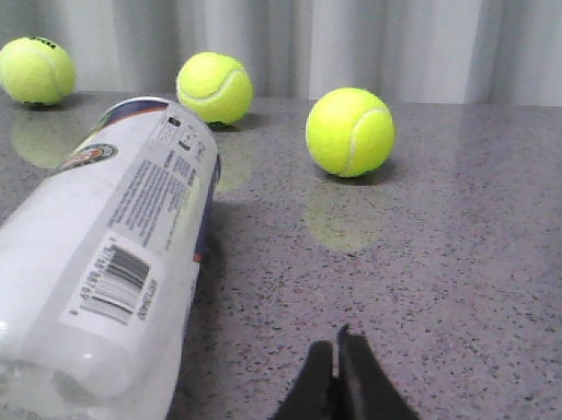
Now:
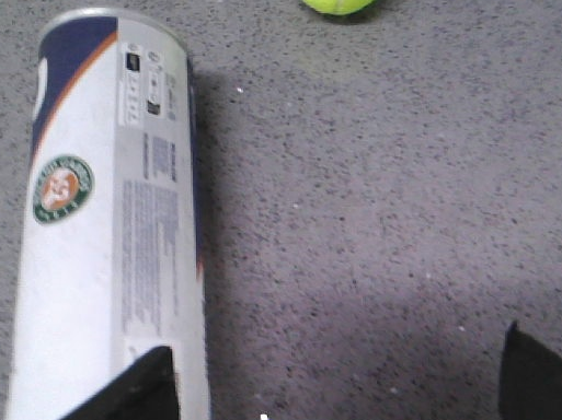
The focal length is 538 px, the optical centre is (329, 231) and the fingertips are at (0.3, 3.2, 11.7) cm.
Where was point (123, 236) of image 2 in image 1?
[132, 182]
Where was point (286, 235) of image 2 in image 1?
[289, 296]
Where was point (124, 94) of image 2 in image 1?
[161, 129]
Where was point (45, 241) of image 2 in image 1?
[53, 179]
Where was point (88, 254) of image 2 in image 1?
[92, 181]
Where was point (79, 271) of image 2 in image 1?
[79, 188]
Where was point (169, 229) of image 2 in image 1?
[176, 201]
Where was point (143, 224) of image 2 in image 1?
[154, 184]
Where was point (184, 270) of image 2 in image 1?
[184, 234]
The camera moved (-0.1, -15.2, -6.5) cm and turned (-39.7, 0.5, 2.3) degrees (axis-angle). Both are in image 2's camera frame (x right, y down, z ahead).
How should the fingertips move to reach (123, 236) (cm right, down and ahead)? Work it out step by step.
In image 1: (132, 182)
Lens distortion: small
Without the rotation = (132, 182) rotated by (39.7, -0.5, -2.3) degrees = (35, -292)
Disparity in y = -292 - 236 = -528 px
Pixels from centre = -292 - 231 = -523 px
Depth = (focal length * move down - pixels from centre * move ahead) / disparity = (538 * (-15.2) - (-523) * (-6.5)) / (-528) = (-8177.6 - 3399.5) / (-528) = -11577.1 / (-528) = 21.9 cm
Right of the camera = (x - centre x) * depth / focal length = (123 - 329) * 21.9 / 538 = -8.4 cm
Down from the camera = (y - centre y) * depth / focal length = (236 - 231) * 21.9 / 538 = 0.2 cm
Offset = (right, down, depth) - fingertips = (-8.4, 0.2, 21.9) - (0.3, 3.2, 11.7) = (-8.7, -3.0, 10.2) cm
Between the fingers? no
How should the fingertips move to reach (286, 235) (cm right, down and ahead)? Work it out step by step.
In image 1: (289, 296)
Lens distortion: small
Without the rotation = (289, 296) rotated by (39.7, -0.5, -2.3) degrees = (271, -114)
Disparity in y = -114 - 235 = -349 px
Pixels from centre = -114 - 231 = -345 px
Depth = (focal length * move down - pixels from centre * move ahead) / disparity = (538 * (-15.2) - (-345) * (-6.5)) / (-349) = (-8177.6 - 2242.5) / (-349) = -10420.1 / (-349) = 29.9 cm
Right of the camera = (x - centre x) * depth / focal length = (286 - 329) * 29.9 / 538 = -2.4 cm
Down from the camera = (y - centre y) * depth / focal length = (235 - 231) * 29.9 / 538 = 0.2 cm
Offset = (right, down, depth) - fingertips = (-2.4, 0.2, 29.9) - (0.3, 3.2, 11.7) = (-2.7, -3.0, 18.2) cm
Between the fingers? no
